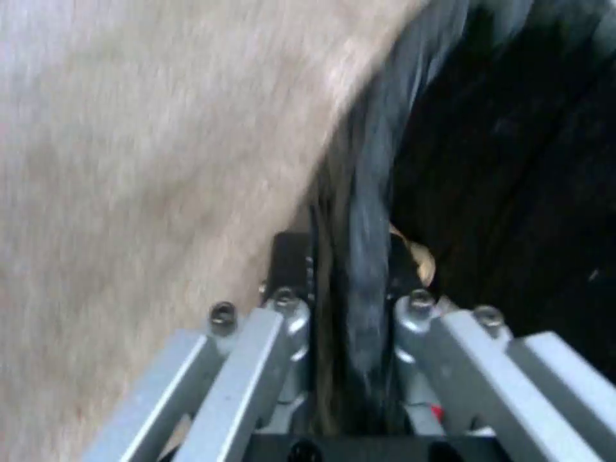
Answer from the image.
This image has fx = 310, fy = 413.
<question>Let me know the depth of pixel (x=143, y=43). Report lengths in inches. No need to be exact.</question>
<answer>14 in</answer>
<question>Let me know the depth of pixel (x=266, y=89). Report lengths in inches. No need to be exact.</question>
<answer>16 in</answer>
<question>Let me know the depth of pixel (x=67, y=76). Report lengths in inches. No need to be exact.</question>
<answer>12 in</answer>
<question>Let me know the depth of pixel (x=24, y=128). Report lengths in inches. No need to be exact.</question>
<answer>11 in</answer>
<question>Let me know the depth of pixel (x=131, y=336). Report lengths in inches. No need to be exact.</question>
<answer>11 in</answer>
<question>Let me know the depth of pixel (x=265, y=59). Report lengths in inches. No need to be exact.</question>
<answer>16 in</answer>
